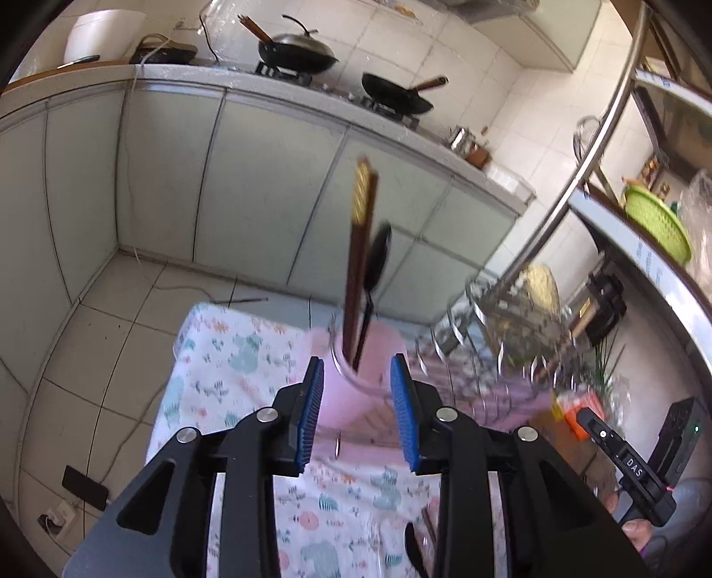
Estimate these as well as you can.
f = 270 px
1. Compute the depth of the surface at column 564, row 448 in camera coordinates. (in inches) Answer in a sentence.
The camera sees the surface at column 564, row 448 at a depth of 14.5 in.
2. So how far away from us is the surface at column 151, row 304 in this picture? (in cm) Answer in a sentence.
The surface at column 151, row 304 appears at a camera distance of 79.1 cm.
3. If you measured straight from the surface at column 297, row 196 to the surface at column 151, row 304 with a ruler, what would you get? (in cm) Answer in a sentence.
The Euclidean distance from the surface at column 297, row 196 to the surface at column 151, row 304 measures 66.0 cm.
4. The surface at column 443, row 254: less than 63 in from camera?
yep
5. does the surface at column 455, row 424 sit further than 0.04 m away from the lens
yep
